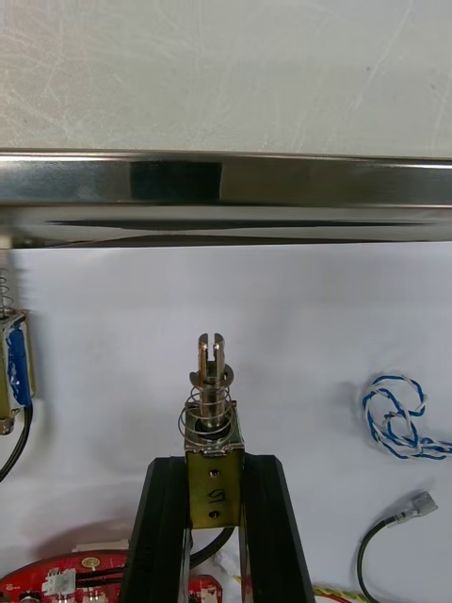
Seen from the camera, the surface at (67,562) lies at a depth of 12.5cm.
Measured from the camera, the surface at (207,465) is 9.3cm away.
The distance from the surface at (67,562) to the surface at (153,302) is 9.4cm.
